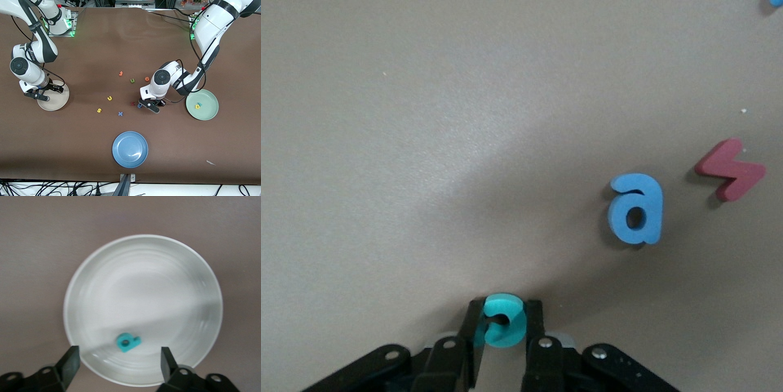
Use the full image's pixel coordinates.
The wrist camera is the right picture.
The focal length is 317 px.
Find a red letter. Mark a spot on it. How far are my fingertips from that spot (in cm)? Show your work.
Where the fingertips would meet: at (504, 319), depth ~ 16.4 cm
Red letter: at (731, 170), depth ~ 14.8 cm
Ahead = object depth - fingertip depth = 14.8 - 16.4 = -1.6 cm
Right of the fingertips ~ 10.8 cm
Down from the fingertips ~ -7.6 cm
Total distance = sqrt(ahead**2 + right**2 + down**2) = sqrt((-1.6)**2 + 10.8**2 + (-7.6)**2) = 13.3 cm
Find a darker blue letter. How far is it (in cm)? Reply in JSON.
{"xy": [636, 209], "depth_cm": 15.4}
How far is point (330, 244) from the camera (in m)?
0.158
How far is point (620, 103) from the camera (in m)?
0.152
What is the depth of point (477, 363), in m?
0.138
